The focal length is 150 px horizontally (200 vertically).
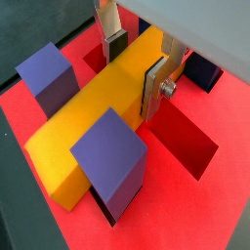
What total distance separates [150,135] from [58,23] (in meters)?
0.248

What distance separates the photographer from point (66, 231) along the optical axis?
0.115m

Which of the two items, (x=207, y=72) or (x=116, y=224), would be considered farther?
(x=207, y=72)

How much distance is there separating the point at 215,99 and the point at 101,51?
0.482 ft

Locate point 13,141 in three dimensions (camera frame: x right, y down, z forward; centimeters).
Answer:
(-15.3, 1.6, 21.2)

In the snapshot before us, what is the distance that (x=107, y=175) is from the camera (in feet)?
0.244

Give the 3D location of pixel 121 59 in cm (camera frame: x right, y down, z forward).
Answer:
(0.0, -4.5, 13.6)

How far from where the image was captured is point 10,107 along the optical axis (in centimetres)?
16.6

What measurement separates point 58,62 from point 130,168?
0.080m

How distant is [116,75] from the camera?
12.9 cm

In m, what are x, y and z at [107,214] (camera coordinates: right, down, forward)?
(-0.012, 0.058, 0.132)

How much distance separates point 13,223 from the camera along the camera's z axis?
0.169 meters

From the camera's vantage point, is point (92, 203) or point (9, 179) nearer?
point (92, 203)

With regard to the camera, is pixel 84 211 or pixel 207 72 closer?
pixel 84 211

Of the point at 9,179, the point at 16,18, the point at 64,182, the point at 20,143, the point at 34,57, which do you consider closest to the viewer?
the point at 64,182

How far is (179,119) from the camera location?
160mm

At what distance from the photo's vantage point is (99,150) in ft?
0.262

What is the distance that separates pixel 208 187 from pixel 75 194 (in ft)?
0.344

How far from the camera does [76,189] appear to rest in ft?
0.358

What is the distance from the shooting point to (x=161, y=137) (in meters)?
0.193

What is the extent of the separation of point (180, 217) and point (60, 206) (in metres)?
0.095

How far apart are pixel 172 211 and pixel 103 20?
125 mm

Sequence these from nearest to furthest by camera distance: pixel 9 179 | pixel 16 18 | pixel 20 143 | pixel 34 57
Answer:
pixel 34 57 → pixel 20 143 → pixel 9 179 → pixel 16 18
